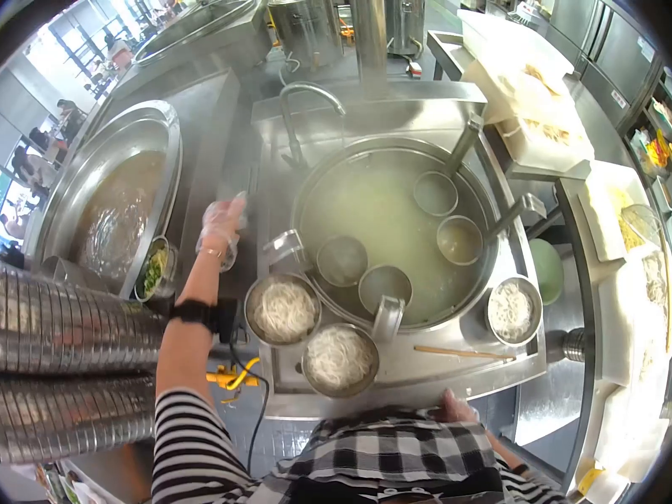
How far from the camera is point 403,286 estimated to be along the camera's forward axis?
612mm

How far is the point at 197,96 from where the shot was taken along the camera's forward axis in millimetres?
799

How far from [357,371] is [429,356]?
16.9cm

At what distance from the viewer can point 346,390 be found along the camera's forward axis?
492mm

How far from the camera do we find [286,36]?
1.602 metres

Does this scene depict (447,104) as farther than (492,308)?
Yes

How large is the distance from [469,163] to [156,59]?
2.200 m

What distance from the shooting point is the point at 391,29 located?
1.633m

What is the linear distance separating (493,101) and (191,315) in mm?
923

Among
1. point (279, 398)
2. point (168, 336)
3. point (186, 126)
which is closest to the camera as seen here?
point (168, 336)

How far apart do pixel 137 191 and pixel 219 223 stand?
0.811 meters

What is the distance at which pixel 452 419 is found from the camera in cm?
40.3

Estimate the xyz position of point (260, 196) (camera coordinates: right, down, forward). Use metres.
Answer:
(-0.210, -0.156, 0.691)

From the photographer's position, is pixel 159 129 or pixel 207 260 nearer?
pixel 207 260

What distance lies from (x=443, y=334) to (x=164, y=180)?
2.608 feet

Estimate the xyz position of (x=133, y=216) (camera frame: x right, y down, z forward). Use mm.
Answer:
(-818, -147, 809)

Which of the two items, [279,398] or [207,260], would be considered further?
[279,398]

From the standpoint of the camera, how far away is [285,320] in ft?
1.711

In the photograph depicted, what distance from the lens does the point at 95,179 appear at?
2.900ft

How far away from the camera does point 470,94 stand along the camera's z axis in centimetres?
56.0

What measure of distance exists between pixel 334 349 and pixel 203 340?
11.07 inches

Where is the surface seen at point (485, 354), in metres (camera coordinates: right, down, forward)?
(0.363, 0.242, 0.511)

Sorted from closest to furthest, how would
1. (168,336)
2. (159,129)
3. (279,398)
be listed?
(168,336)
(279,398)
(159,129)
